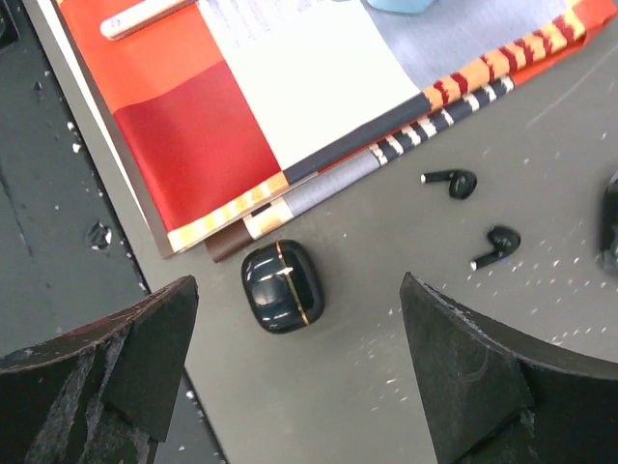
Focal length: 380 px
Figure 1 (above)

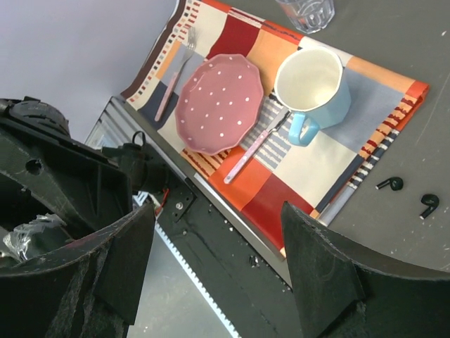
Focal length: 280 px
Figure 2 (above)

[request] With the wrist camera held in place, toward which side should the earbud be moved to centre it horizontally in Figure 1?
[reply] left
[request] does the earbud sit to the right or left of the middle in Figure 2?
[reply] right
